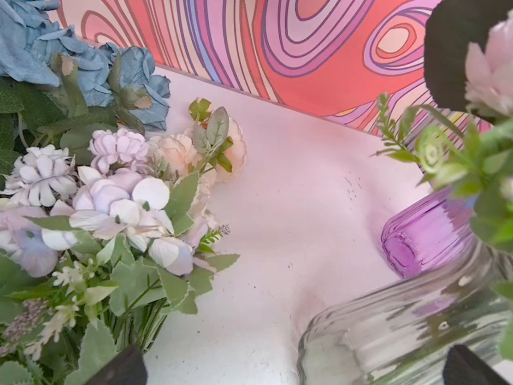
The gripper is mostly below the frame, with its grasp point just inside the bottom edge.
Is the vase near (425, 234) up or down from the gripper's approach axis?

down

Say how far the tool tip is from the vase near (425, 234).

around 38.6 cm

